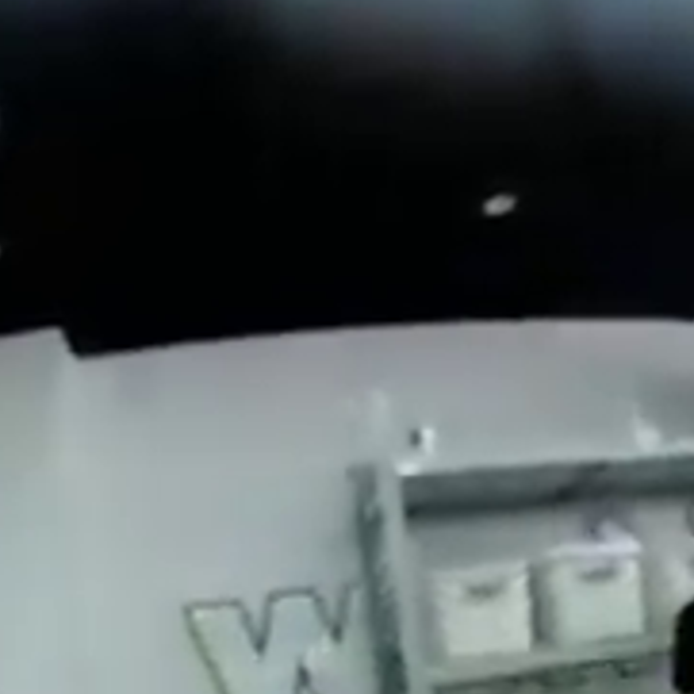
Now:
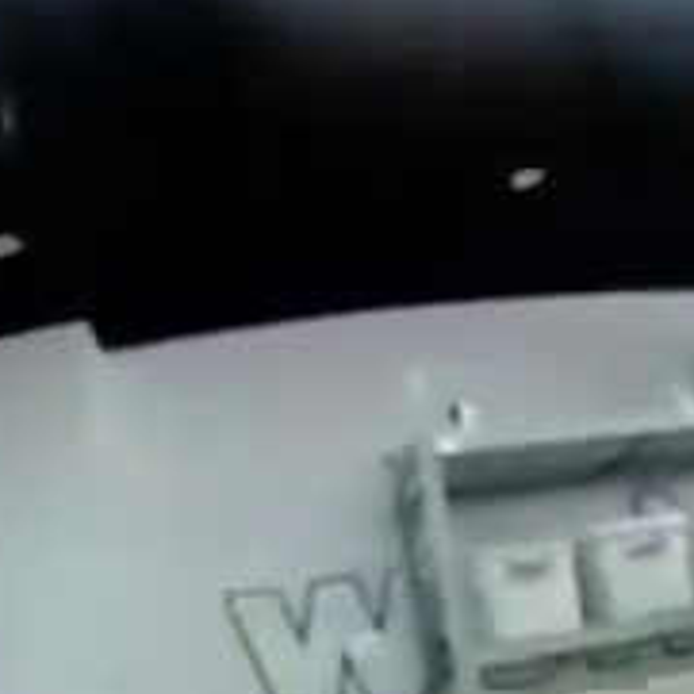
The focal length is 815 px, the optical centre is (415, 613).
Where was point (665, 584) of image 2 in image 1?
[616, 609]
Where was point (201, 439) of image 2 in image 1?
[169, 449]
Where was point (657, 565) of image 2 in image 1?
[609, 590]
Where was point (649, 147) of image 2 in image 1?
[623, 178]
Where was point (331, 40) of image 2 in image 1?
[315, 62]
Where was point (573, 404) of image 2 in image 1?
[536, 428]
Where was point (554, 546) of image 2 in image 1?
[509, 568]
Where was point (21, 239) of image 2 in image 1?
out of view
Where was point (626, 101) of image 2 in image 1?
[603, 132]
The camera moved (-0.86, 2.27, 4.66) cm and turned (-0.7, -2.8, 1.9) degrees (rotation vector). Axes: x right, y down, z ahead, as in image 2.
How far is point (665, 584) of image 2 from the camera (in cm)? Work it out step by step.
Same point in image 1: (616, 609)
Lens distortion: too large to triangulate
Depth ≈ 210.2 cm
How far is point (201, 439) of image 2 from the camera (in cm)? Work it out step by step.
Same point in image 1: (169, 449)
Lens distortion: too large to triangulate
Depth ≈ 264.6 cm
